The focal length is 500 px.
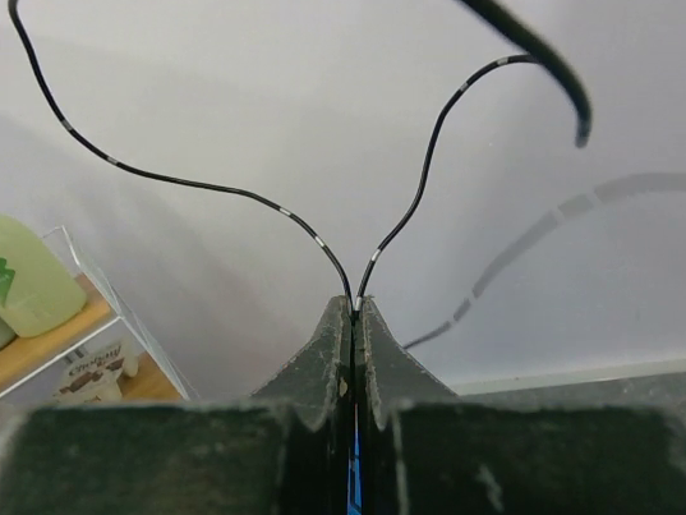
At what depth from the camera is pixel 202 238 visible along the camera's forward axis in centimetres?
76.8

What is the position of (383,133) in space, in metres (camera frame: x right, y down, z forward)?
(0.051, -0.153, 0.613)

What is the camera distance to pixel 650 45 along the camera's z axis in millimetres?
497

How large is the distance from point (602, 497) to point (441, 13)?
571 mm

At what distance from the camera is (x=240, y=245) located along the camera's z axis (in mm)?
761

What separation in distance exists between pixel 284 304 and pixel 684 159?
1.909ft

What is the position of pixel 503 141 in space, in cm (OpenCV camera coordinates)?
(19.2, -13.9, 58.6)

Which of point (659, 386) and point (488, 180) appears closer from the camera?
point (488, 180)

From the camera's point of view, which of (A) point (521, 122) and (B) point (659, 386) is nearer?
(A) point (521, 122)

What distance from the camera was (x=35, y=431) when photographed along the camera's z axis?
34mm

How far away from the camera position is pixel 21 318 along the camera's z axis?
560 millimetres

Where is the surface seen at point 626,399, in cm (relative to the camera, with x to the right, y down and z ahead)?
(39.7, 19.8, 68.3)

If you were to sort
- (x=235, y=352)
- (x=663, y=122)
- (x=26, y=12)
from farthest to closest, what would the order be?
(x=235, y=352) > (x=26, y=12) > (x=663, y=122)

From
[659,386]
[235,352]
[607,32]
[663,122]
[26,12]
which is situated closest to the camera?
[607,32]

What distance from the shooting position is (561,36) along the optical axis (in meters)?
0.510

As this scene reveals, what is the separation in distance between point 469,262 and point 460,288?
0.047 m

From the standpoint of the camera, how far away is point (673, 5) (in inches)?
18.63

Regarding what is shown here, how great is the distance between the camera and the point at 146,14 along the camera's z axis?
59.0cm

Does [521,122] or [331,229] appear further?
[331,229]

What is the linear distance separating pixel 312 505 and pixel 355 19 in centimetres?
57.0

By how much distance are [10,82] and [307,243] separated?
17.97 inches

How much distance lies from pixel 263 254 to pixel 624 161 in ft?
1.643

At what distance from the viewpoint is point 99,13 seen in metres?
0.601
